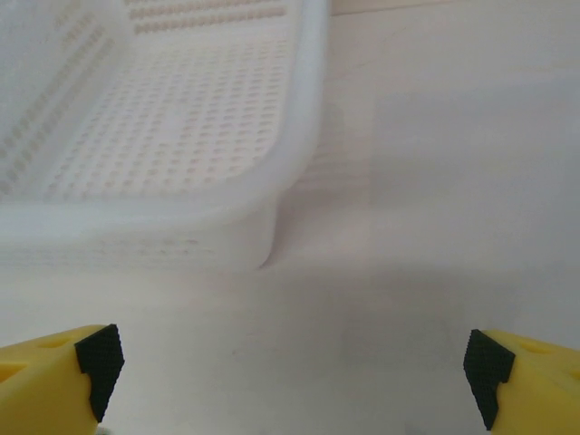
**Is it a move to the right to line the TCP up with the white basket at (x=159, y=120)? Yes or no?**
No.

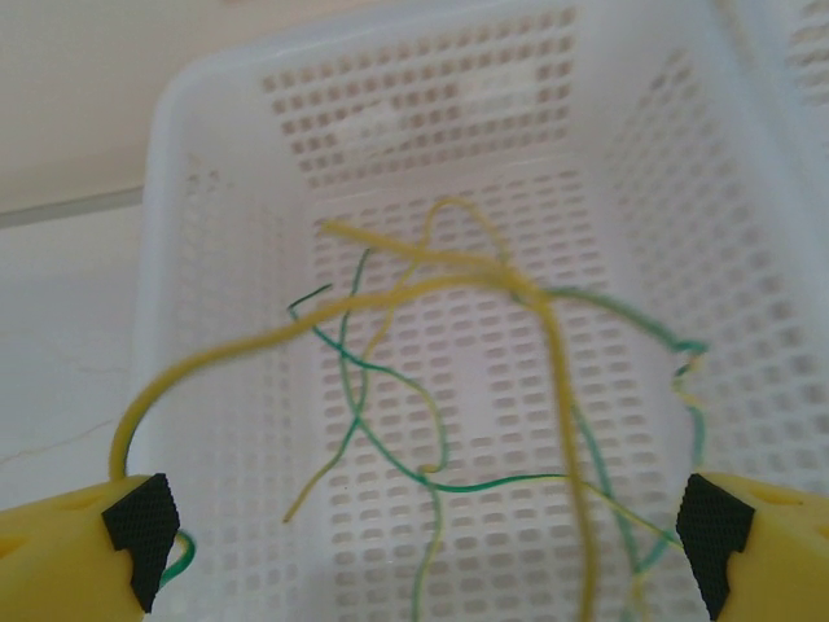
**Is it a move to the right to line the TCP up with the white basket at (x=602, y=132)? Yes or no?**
Yes.

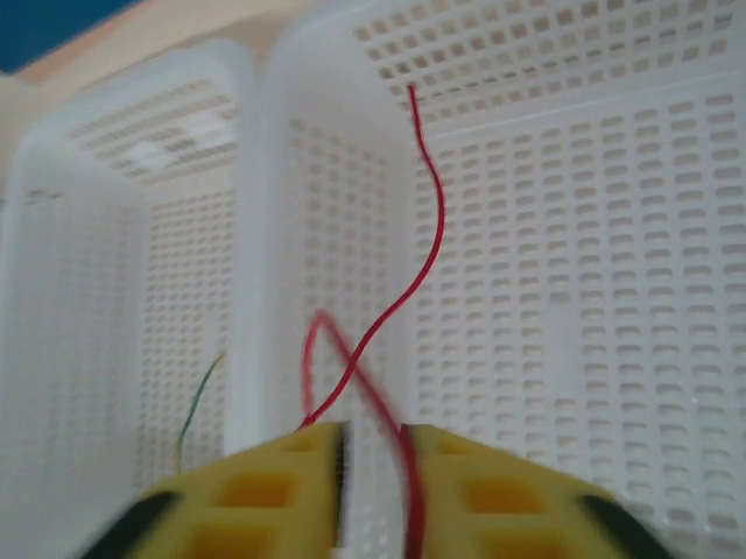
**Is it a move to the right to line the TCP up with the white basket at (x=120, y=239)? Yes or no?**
No.

